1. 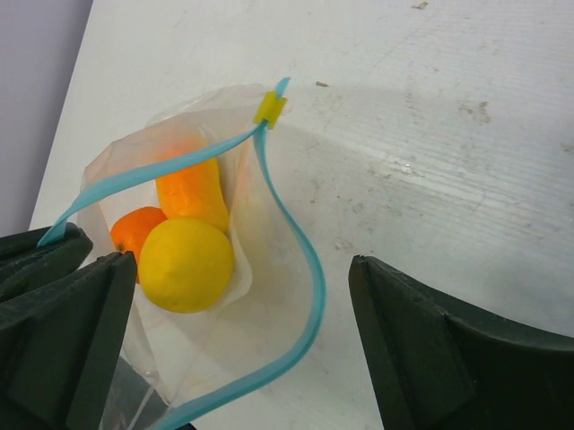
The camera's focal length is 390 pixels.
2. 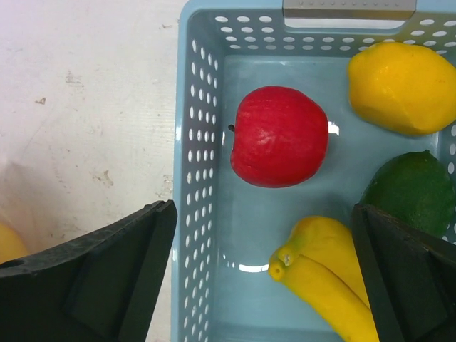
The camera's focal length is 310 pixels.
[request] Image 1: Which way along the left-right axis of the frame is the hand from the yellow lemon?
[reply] right
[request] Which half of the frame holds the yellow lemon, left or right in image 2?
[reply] right
